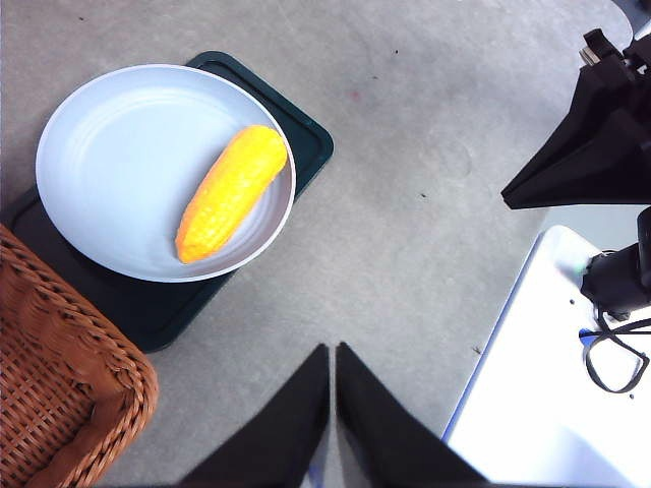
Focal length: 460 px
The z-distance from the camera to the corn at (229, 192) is 37.4 cm.
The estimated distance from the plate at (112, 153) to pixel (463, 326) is 35.4 cm.
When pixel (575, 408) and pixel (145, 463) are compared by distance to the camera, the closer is pixel (145, 463).
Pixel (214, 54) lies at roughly 46.6 cm from the camera.
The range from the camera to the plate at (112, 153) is 40.0 cm.
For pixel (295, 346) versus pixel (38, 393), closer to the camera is pixel (38, 393).
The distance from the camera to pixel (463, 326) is 44.1 cm.
